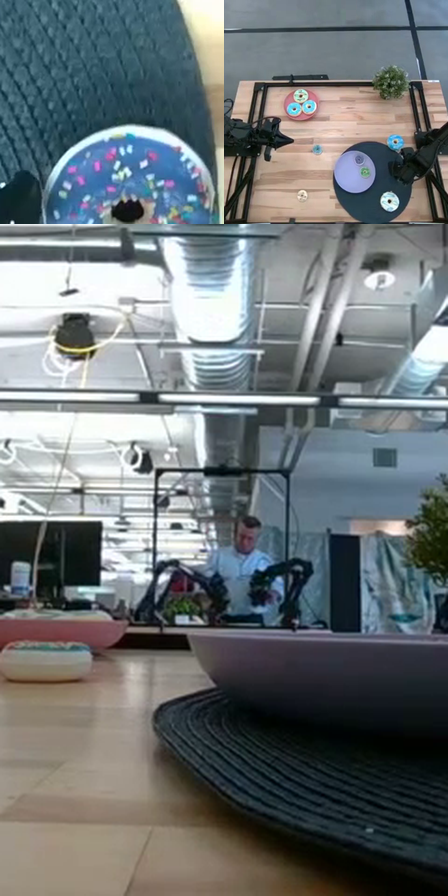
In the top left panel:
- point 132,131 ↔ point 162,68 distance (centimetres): 2.0
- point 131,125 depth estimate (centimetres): 11.2
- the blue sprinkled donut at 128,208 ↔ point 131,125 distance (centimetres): 2.4
